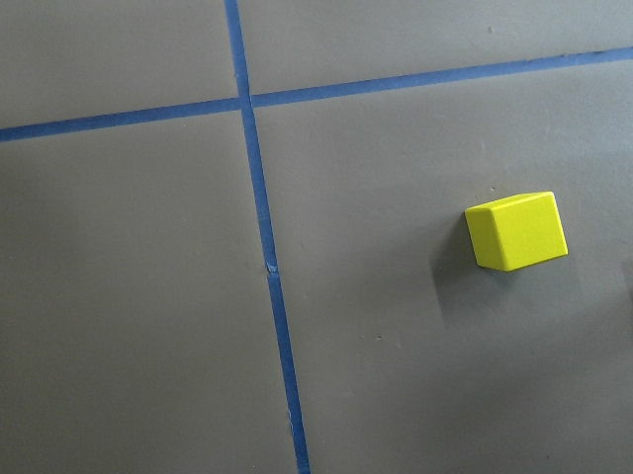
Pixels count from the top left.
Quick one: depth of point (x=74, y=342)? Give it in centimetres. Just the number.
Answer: 35.5
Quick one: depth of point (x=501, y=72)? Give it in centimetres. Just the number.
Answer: 38.0
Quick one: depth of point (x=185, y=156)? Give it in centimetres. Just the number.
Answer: 35.9
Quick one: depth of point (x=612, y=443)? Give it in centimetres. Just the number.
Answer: 39.4
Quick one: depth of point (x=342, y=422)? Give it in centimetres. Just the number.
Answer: 37.4
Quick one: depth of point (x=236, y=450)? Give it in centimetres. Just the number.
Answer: 36.7
